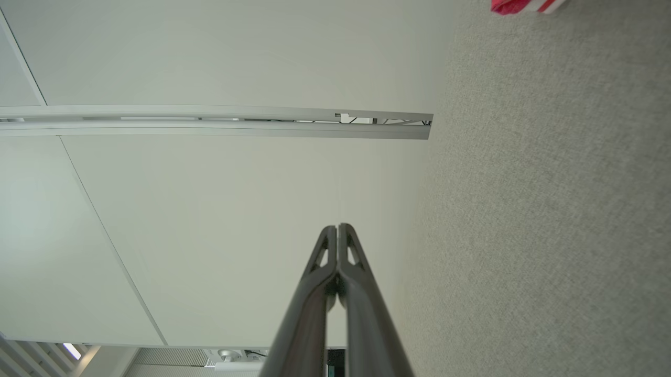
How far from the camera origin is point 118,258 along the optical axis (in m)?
0.816

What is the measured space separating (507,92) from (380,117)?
460mm

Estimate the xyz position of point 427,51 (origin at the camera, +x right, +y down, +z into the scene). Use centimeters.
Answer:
(21.6, -37.0, 59.6)

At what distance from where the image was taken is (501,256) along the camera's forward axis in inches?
7.89

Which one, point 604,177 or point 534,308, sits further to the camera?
point 534,308

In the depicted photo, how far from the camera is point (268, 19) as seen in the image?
53.3 centimetres

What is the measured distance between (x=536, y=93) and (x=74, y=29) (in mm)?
837

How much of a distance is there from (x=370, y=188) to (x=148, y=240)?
706 millimetres

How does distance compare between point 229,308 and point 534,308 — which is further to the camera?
point 229,308

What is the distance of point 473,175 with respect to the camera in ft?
0.791

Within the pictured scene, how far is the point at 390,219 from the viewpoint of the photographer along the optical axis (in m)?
0.791

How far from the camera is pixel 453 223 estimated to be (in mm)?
280

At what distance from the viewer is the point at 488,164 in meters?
0.218

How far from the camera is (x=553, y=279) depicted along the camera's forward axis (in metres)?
0.154

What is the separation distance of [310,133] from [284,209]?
0.235 m

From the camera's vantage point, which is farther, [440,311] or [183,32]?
[183,32]

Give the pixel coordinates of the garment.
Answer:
(524, 5)

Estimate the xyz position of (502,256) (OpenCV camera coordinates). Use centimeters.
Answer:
(13.0, 3.6, 19.8)
